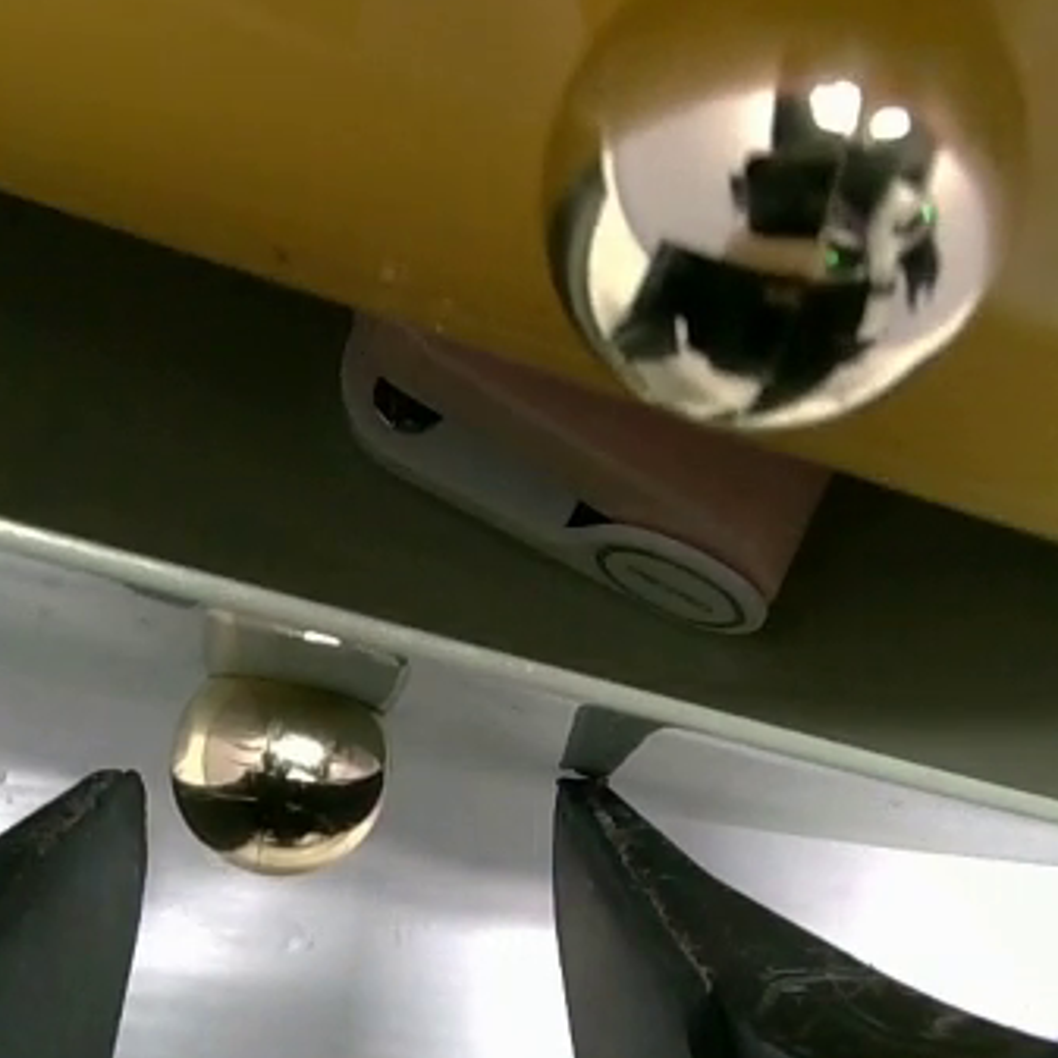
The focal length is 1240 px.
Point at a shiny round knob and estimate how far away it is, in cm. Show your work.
Position in the image: (274, 761)
Opposite edges: (175, 760), (382, 797)
Size in pixels = sqrt((382 - 175)^2 + (797 - 760)^2) = 210 px
Actual size: about 2.3 cm
Depth = focal length * actual size / size in pixels = 1240 * 2.3 / 210 = 13.6 cm
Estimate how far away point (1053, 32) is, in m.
0.060
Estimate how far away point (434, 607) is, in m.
0.119
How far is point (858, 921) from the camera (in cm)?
21.6
